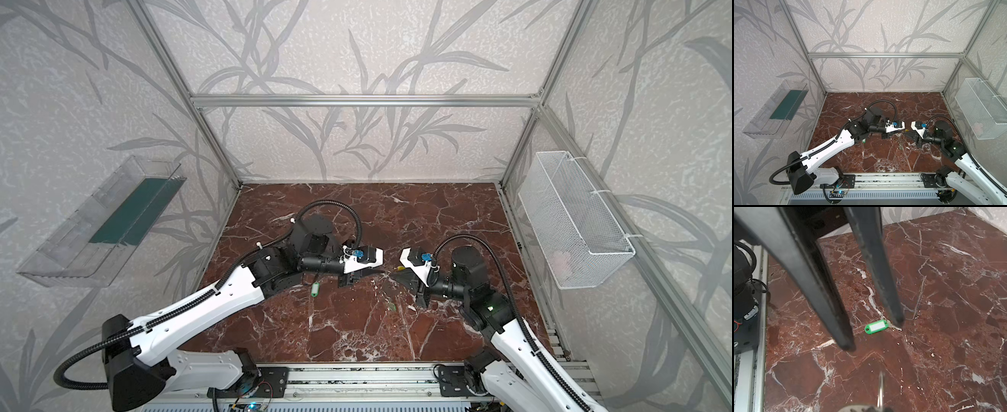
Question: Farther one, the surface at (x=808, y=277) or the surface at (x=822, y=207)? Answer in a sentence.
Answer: The surface at (x=822, y=207) is the farther one.

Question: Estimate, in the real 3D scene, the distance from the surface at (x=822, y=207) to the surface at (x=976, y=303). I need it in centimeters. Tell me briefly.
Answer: Looks like 44.4 cm.

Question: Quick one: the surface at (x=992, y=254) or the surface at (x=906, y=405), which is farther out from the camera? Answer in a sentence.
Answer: The surface at (x=992, y=254), it's more distant.

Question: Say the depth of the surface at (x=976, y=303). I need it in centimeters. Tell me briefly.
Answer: Somewhere near 48.0 cm.

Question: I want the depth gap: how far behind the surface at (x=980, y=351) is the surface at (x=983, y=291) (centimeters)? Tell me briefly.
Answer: About 9.9 cm.

